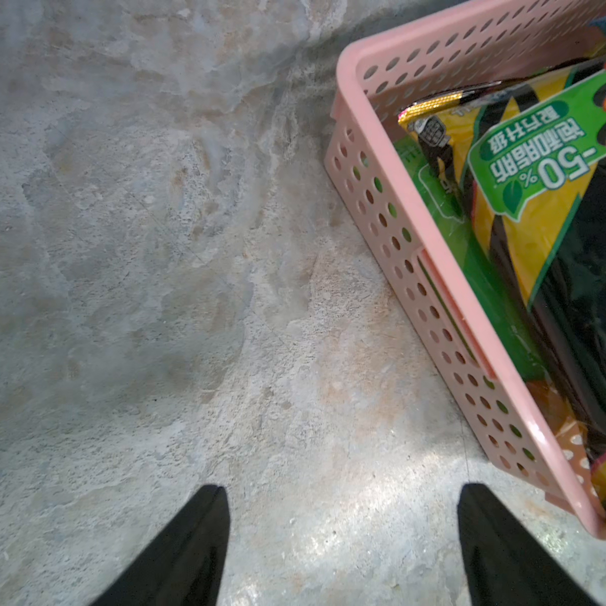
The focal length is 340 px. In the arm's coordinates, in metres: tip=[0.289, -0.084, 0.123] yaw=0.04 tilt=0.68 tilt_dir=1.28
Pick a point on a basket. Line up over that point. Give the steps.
Basket: at (485, 41)
Where the gripper would land: (292, 430)
Offset right in the image ≈ 0.108 m
Offset up in the image ≈ 0.226 m
Image right, in the arm's axes = (cos(yaw), sin(yaw)) = (cos(0.04), sin(0.04)) = (0.999, 0.040)
Image up, in the arm's axes = (-sin(yaw), cos(yaw)) = (-0.040, 0.999)
Move = offset right × image right + offset up × image up = 0.108 × (0.999, 0.040) + 0.226 × (-0.040, 0.999) = (0.099, 0.230) m
Target = tip + move = (0.289, -0.084) + (0.099, 0.230) = (0.388, 0.146) m
Distance to move = √(0.099² + 0.230²) = 0.250 m
Lined up before the move (within 0.02 m)? 0.250 ≥ 0.02, so no
